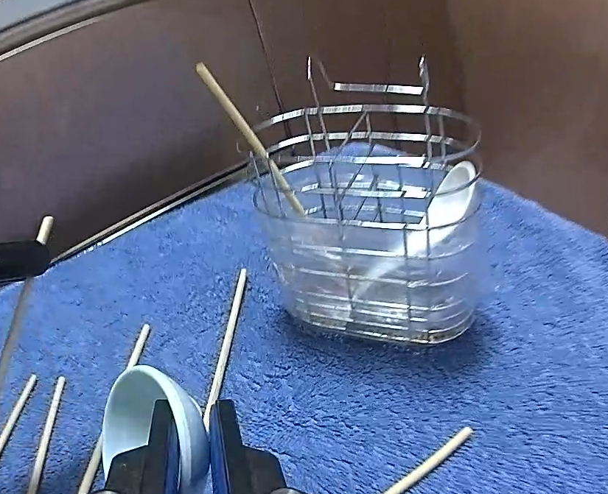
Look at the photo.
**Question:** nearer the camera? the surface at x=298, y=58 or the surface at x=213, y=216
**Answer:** surface at x=213, y=216

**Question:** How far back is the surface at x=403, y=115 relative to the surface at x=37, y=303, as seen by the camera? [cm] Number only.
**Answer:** 57.4

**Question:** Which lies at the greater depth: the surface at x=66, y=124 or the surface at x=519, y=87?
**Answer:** surface at x=519, y=87

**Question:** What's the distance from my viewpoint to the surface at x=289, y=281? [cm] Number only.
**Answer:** 31.0

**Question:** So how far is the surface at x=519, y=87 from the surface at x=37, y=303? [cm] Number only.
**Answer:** 109.4

